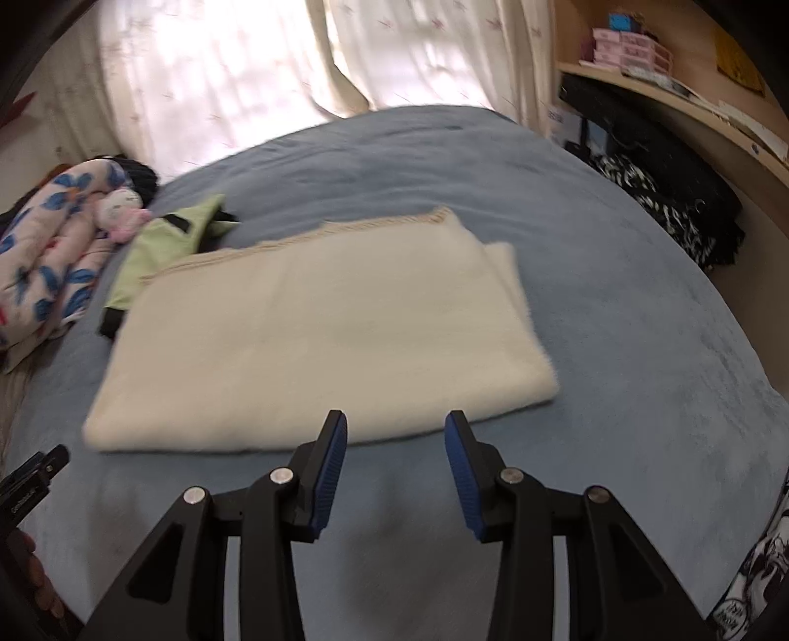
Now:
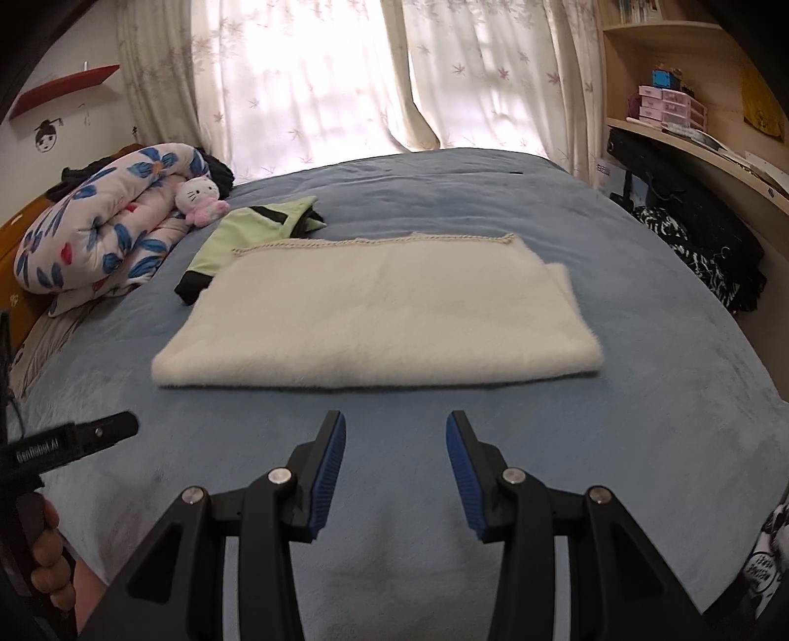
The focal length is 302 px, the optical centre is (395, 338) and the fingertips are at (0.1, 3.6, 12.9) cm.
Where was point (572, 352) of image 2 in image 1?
[517, 381]
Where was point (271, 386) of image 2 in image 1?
[182, 450]
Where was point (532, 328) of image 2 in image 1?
[465, 348]
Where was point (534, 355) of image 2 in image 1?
[465, 392]
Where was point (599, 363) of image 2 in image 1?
[553, 393]
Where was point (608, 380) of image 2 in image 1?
[565, 409]
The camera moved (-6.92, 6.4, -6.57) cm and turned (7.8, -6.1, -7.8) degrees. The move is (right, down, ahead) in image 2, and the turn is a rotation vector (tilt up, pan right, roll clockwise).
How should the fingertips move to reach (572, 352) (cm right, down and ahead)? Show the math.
In image 1: (517, 381)
Lens distortion: large, but it mostly cancels out here
With the camera's turn undone = (517, 381) rotated by (-7.8, 6.1, 7.8) degrees = (551, 447)
Disparity in y = 447 - 352 = 95 px
Pixels from centre = 447 - 338 = 109 px
Depth = (focal length * move down - pixels from centre * move ahead) / disparity = (302 * 6.4 - 109 * (-6.57)) / 95 = (1932.8 - (-716.13)) / 95 = 2648.93 / 95 = 27.9 cm
Right of the camera: about 18.8 cm
Down from the camera: about 1.5 cm
From the fingertips = (right, down, depth) - fingertips = (18.8, 1.5, 27.9) - (0.1, 3.6, 12.9) = (18.7, -2.1, 15.0) cm
If I closed now, would that point be between the fingertips? no
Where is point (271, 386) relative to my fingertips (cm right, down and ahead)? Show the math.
In image 1: (182, 450)
Lens distortion: too large to triangulate
Estimated depth: about 30.8 cm
Right of the camera: about -13.5 cm
Down from the camera: about 5.2 cm
From the fingertips = (right, down, depth) - fingertips = (-13.5, 5.2, 30.8) - (0.1, 3.6, 12.9) = (-13.6, 1.6, 17.9) cm
If I closed now, would that point be between the fingertips? no
